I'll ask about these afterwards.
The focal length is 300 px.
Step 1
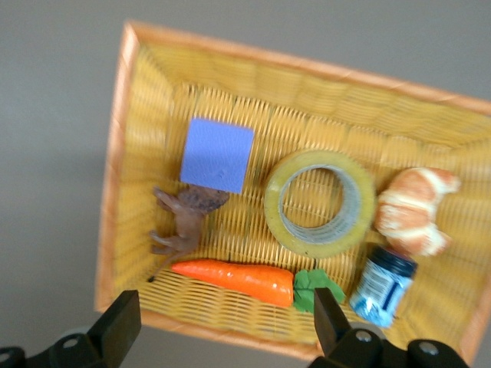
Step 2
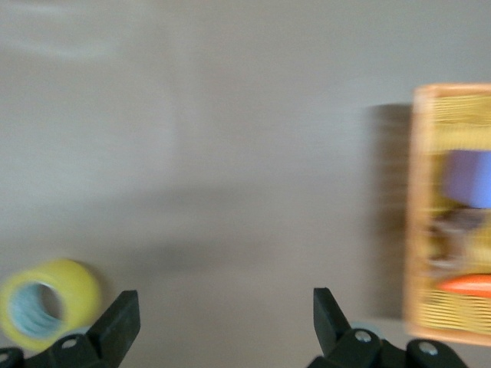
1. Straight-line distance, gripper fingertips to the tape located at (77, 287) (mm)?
Approximately 316 mm.
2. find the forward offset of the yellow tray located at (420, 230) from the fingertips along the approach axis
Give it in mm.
Close to 156 mm.
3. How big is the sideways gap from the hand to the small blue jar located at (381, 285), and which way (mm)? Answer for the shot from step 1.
Around 155 mm to the right.
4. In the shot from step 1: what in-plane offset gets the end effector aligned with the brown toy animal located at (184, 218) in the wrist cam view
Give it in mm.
56 mm to the left and 5 mm up.
